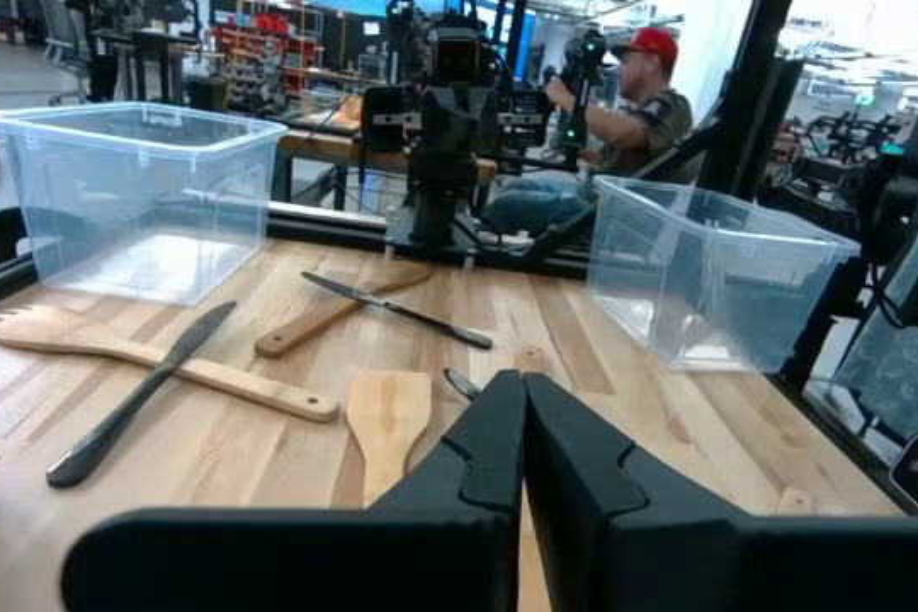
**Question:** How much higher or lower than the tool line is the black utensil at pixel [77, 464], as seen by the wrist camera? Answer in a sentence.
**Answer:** Jog 11.7 centimeters down.

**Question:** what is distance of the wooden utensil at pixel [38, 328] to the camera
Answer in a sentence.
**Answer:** I'd estimate 38.9 centimeters.

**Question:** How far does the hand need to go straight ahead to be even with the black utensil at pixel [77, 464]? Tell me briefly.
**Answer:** The black utensil at pixel [77, 464]: 14.2 centimeters.

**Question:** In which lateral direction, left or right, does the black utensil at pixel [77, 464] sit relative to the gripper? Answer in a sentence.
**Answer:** It's left for the black utensil at pixel [77, 464].

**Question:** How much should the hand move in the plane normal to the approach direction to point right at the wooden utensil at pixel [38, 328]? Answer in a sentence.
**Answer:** It's 32.1 centimeters left and 9.0 centimeters down.

